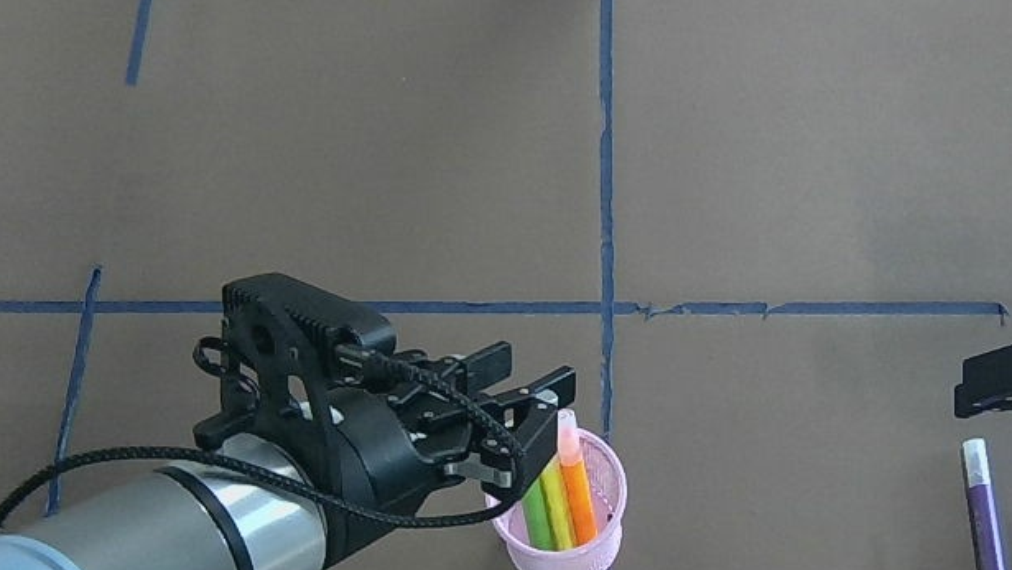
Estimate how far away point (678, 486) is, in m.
0.851
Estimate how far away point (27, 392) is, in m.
0.864
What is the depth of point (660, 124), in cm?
95.8
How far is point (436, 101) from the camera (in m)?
0.969
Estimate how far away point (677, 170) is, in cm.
94.3
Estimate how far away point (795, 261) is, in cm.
91.4
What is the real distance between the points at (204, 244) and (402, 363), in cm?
37.1
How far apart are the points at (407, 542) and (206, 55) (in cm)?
47.0
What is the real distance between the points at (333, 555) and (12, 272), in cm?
53.0
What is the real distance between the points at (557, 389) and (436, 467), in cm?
10.0
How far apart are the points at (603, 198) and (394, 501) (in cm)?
46.5
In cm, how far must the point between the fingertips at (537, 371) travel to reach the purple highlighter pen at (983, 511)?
36.5
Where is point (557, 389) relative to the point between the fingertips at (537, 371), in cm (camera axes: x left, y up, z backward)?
-1.3, -1.2, 3.1
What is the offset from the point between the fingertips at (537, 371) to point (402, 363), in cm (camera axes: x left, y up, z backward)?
7.2, 0.3, 2.6
